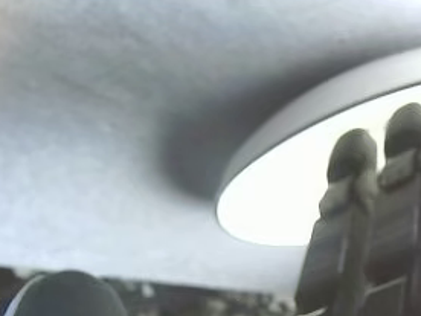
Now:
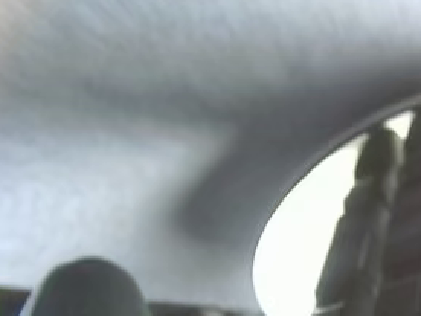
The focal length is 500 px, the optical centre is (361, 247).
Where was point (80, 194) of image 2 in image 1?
[33, 149]
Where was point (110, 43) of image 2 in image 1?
out of view
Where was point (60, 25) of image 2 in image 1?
out of view
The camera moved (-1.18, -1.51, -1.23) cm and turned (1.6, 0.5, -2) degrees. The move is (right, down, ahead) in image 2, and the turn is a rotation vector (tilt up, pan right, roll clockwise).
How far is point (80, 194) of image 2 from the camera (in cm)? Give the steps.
Same point in image 1: (33, 149)
Lens distortion: small
With the camera's turn undone = (33, 149) rotated by (-1.6, -0.5, 2) degrees = (32, 151)
Shift in x = 32 - 80 = -48 px
Pixels from centre = 32 - 361 = -329 px
Depth = (focal length · move right - pixels from centre · move ahead) / shift = (500 · (-1.18) - (-329) · (-1.23)) / (-48) = (-590 - 404.67) / (-48) = -994.67 / (-48) = 20.7 cm
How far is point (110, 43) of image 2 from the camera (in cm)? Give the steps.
Same point in image 1: out of view, so can't triangulate
Depth ≈ 12.5 cm
